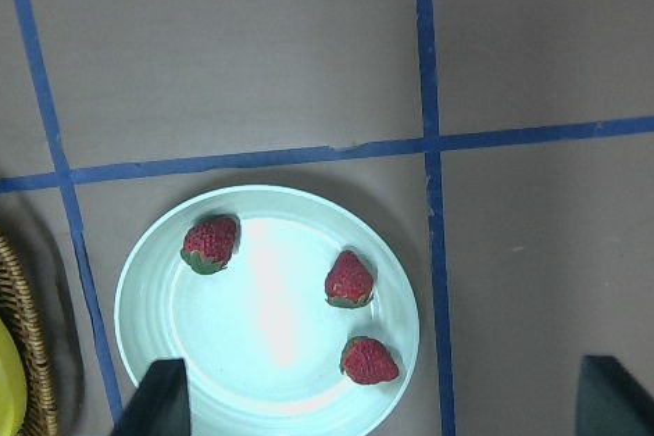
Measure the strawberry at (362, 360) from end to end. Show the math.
Real size ≈ 3.4 cm
Edges: (340, 360), (393, 360)
Apparent size = 393 - 340 = 53 px
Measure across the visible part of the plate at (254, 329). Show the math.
Real size ≈ 19.5 cm
Edges: (161, 218), (376, 424)
Apparent size = √((376 - 161)² + (424 - 218)²) = 298 px
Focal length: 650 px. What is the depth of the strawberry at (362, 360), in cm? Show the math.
Distance from the camera = focal length · real size / apparent size = 650 · 3.4 / 53 = 41.7 cm
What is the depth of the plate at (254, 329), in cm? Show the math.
Distance from the camera = focal length · real size / apparent size = 650 · 19.5 / 298 = 42.5 cm
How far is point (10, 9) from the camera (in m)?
0.394
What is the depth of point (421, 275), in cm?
42.5
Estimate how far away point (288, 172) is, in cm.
41.1
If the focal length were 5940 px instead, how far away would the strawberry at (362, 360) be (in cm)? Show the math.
Distance from the camera = focal length · real size / apparent size = 5940 · 3.4 / 53 = 381.1 cm
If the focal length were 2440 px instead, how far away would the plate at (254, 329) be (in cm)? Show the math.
Distance from the camera = focal length · real size / apparent size = 2440 · 19.5 / 298 = 159.7 cm
